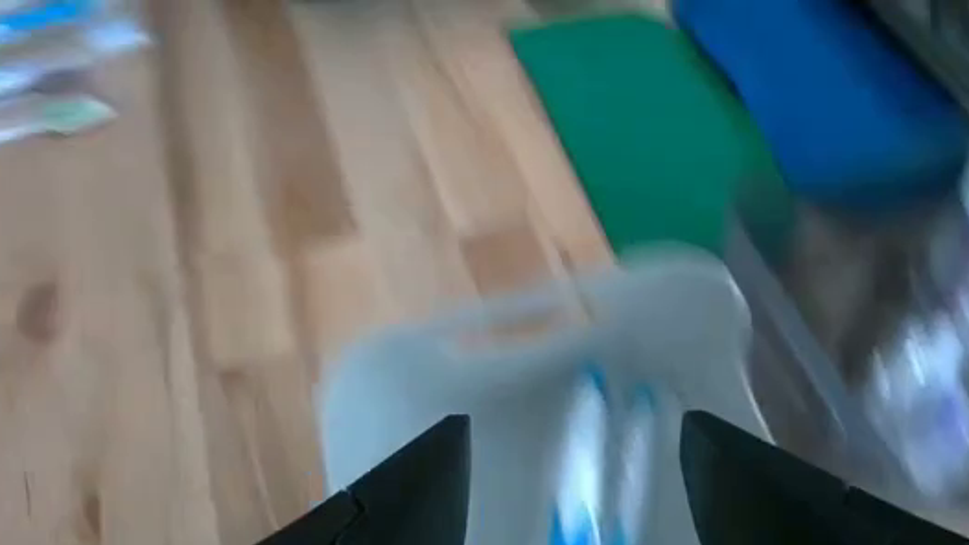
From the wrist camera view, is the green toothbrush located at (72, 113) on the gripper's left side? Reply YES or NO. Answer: YES
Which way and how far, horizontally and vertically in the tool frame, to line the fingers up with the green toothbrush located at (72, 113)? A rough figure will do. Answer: It's 26cm left and 5cm up.
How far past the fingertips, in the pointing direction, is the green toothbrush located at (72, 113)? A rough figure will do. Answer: I'd say 25cm.
